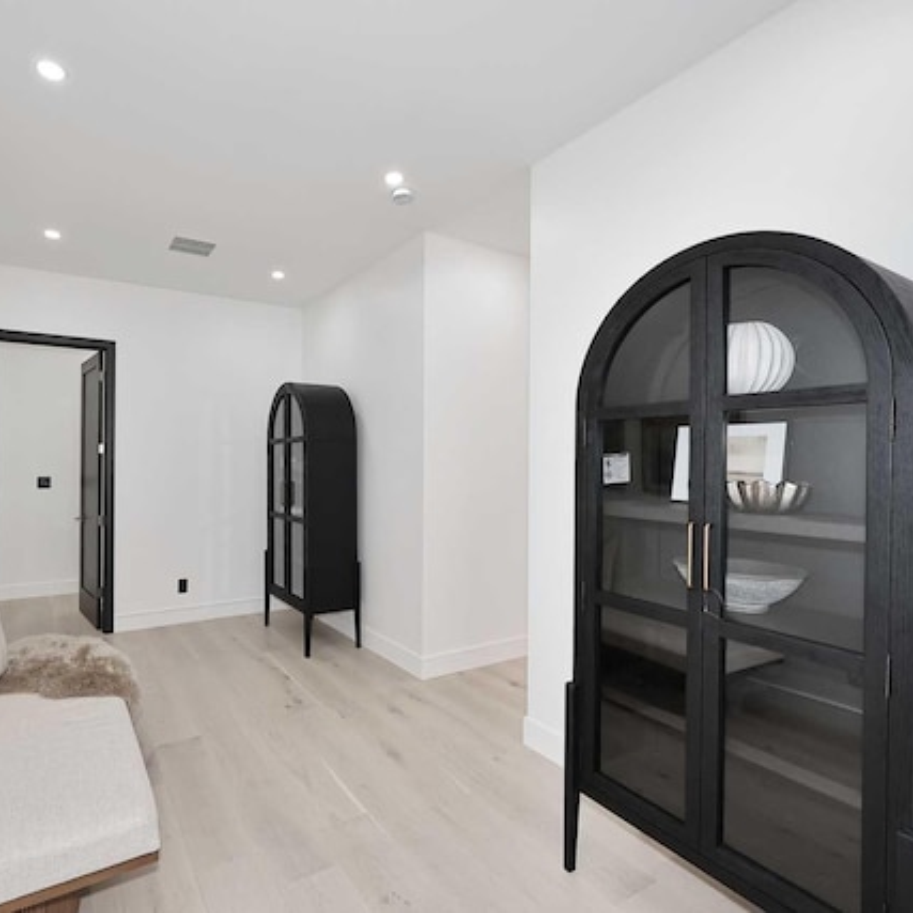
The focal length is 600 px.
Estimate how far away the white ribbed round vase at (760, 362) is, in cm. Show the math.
Opposite edges: (759, 320), (759, 394)
Physical span ≈ 17.6 cm
Span in the image = 394 - 320 = 74 px
Distance = focal length · physical span / span in the image = 600 · 17.6 / 74 = 142.7 cm
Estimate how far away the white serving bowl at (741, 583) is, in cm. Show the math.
Opposite edges: (672, 561), (803, 584)
Physical span ≈ 31.7 cm
Span in the image = √((803 - 672)² + (584 - 561)²) = 133 px
Distance = focal length · physical span / span in the image = 600 · 31.7 / 133 = 143.0 cm
